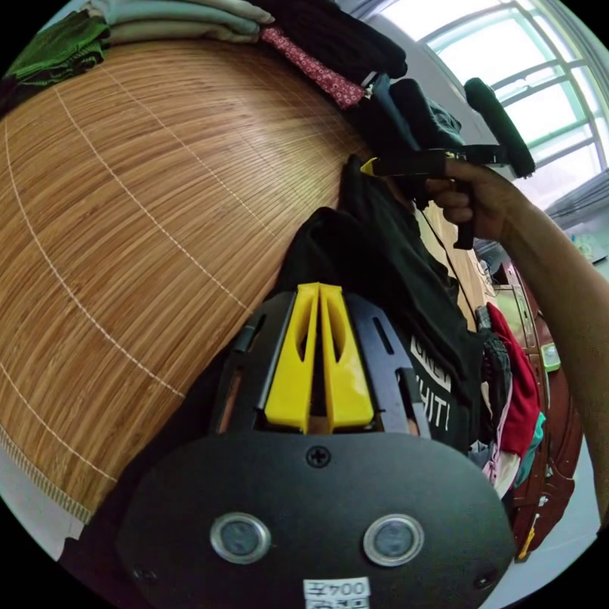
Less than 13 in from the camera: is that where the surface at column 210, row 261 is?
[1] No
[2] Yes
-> 2
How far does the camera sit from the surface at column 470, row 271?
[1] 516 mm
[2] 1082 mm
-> 2
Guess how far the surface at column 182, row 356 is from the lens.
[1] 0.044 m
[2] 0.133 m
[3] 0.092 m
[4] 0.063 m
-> 2
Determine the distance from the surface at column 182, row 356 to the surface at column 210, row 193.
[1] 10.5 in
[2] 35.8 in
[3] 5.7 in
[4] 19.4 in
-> 3
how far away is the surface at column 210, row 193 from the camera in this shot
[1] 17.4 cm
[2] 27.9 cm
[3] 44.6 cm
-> 1
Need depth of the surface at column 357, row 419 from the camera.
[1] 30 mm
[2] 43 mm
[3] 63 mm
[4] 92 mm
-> 3
